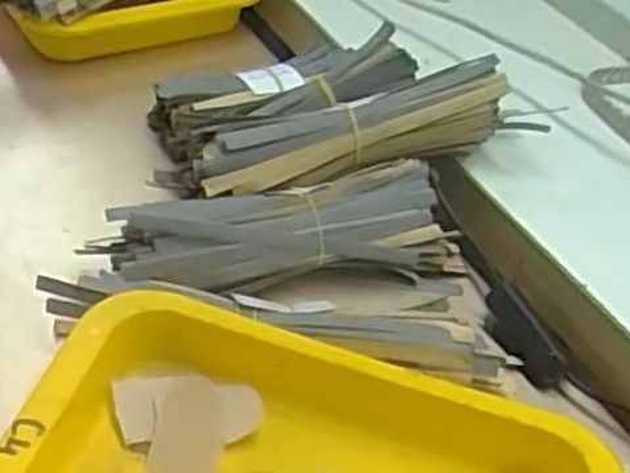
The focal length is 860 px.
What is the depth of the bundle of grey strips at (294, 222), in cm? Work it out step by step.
Edges: (77, 252), (433, 219)
Real span ≈ 20.2 cm
Apparent span = √((433 - 77)² + (252 - 219)²) = 358 px
Distance from the camera = focal length × real span / apparent span = 860 × 20.2 / 358 = 48.5 cm
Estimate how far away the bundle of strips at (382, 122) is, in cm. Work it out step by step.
Edges: (200, 184), (509, 91)
Real span ≈ 19.1 cm
Apparent span = √((509 - 200)² + (184 - 91)²) = 323 px
Distance from the camera = focal length × real span / apparent span = 860 × 19.1 / 323 = 50.9 cm
